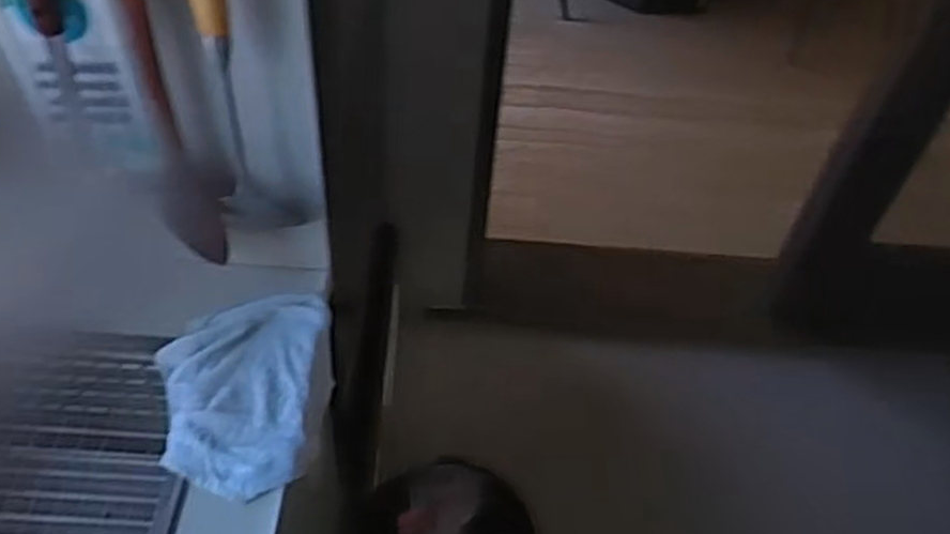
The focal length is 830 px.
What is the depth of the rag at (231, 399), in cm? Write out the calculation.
Edges: (245, 304), (244, 503)
True span ≈ 19.5 cm
Apparent span = √((245 − 244)² + (503 − 304)²) = 199 px
Distance = focal length × true span ÷ apparent span = 830 × 19.5 ÷ 199 = 81.3 cm
